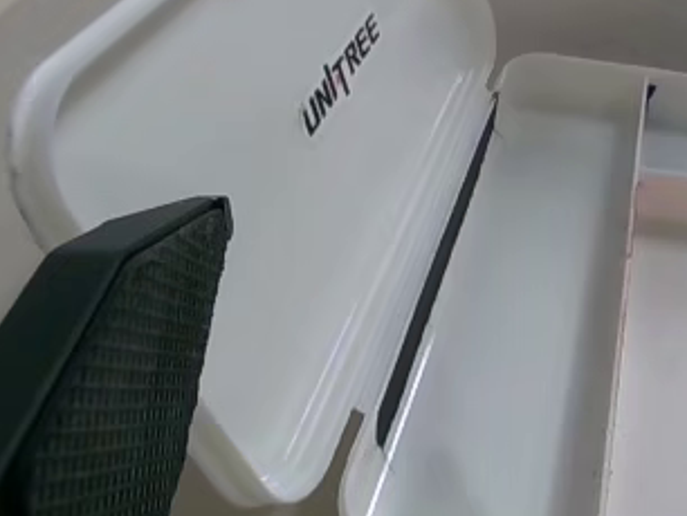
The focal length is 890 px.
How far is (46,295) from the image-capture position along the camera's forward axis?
7.5 cm

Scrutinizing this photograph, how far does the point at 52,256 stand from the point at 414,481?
13.8 centimetres

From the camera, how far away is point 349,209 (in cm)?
22.7

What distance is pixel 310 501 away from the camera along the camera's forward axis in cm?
20.6

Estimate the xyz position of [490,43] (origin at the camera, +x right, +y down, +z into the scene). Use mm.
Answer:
(54, -79, 320)

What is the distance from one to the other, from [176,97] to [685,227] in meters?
0.166

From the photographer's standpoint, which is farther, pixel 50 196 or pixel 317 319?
pixel 317 319

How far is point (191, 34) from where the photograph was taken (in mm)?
177

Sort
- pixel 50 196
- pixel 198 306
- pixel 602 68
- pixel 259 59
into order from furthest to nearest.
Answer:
pixel 602 68 → pixel 259 59 → pixel 50 196 → pixel 198 306

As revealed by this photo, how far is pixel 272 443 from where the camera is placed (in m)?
0.188

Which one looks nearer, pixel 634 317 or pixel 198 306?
pixel 198 306

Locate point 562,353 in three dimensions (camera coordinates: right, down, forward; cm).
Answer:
(5.7, 2.5, 22.9)

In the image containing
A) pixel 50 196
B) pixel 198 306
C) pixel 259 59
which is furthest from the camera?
pixel 259 59

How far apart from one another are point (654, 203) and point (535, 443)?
0.096 meters

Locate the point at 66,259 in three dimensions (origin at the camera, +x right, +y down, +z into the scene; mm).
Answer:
(-24, 0, 81)

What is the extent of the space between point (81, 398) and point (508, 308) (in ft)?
0.601

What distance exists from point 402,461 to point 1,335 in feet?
0.484

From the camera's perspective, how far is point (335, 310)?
0.216 m

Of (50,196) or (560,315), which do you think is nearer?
(50,196)

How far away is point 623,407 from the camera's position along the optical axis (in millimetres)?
216

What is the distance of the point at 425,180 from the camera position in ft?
0.868

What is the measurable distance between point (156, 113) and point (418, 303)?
3.92 inches

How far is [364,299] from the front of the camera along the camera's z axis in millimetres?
226
